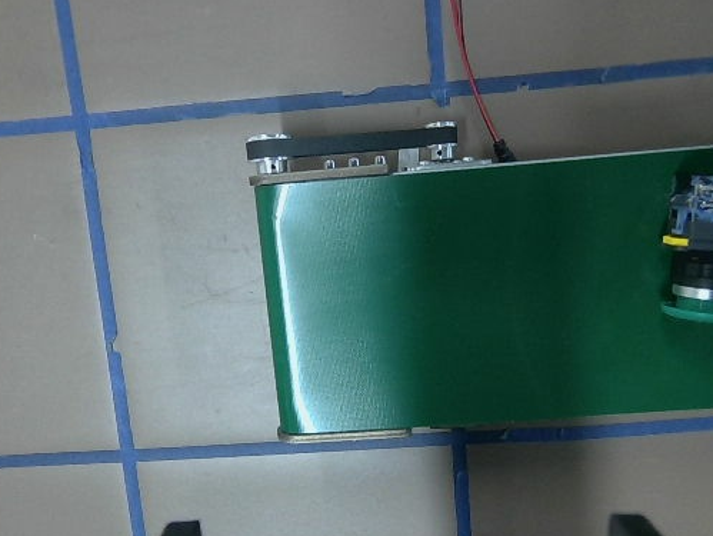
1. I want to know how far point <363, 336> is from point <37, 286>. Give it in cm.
24.4 centimetres
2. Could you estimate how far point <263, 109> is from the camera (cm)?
44.1 centimetres
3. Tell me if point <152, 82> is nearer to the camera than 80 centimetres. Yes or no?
Yes
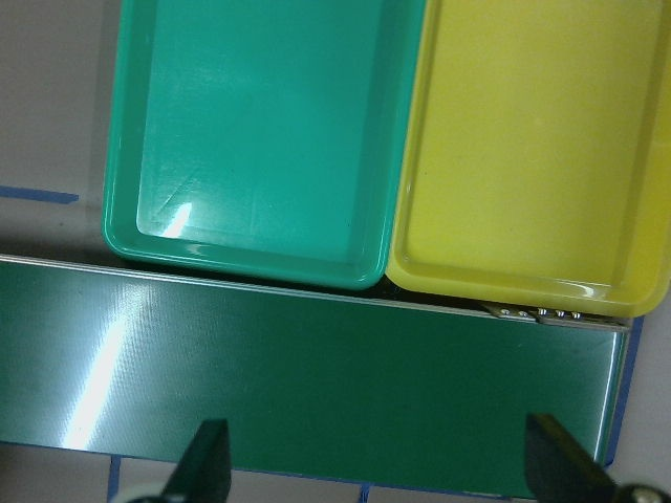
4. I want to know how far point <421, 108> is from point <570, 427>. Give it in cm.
30.4 centimetres
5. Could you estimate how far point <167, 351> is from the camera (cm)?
39.6 centimetres
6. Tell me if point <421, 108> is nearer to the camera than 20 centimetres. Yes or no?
No
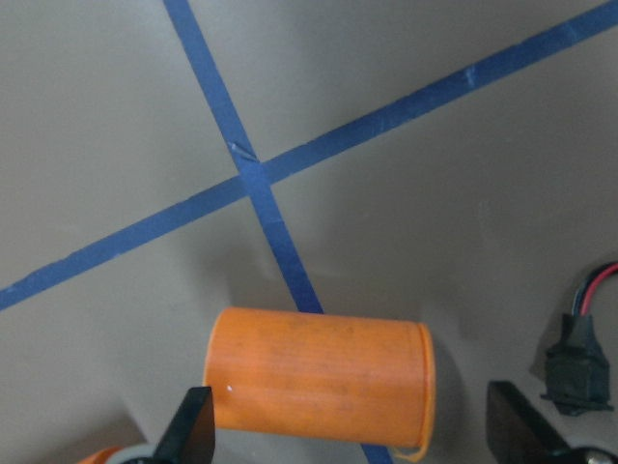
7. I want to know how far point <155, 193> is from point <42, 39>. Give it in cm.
8.4 centimetres
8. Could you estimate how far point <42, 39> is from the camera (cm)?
19.6 centimetres
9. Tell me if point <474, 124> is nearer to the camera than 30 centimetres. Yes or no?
Yes
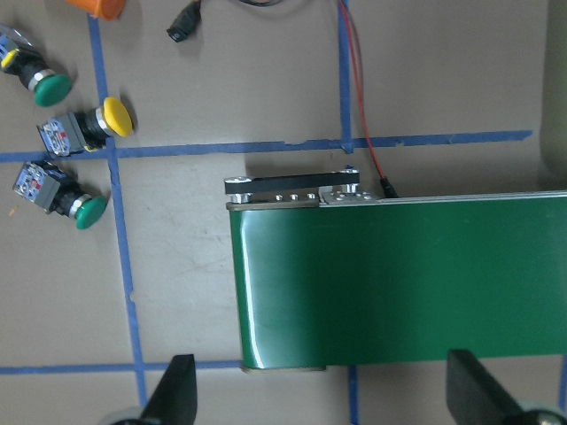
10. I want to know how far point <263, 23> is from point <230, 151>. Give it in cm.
12.7 centimetres
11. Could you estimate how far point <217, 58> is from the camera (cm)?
40.1 centimetres
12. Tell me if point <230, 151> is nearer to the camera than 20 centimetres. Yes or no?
No
